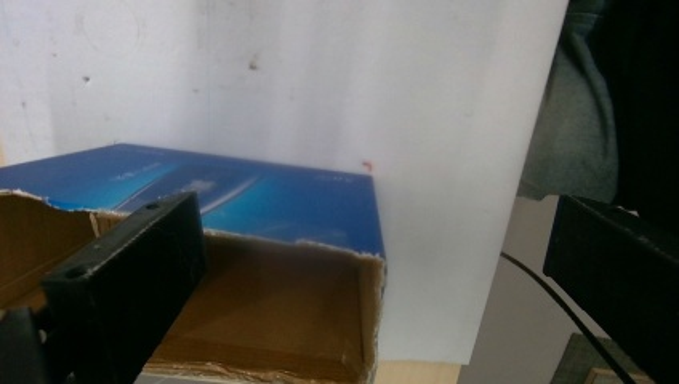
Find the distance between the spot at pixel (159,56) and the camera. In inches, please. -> 12.1 in
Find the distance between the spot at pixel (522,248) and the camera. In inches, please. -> 42.2 in
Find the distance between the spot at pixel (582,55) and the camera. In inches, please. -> 15.1 in
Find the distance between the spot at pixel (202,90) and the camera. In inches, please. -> 12.4 in
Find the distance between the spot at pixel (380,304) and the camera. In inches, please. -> 7.4 in
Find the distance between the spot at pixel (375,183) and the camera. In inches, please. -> 13.3 in
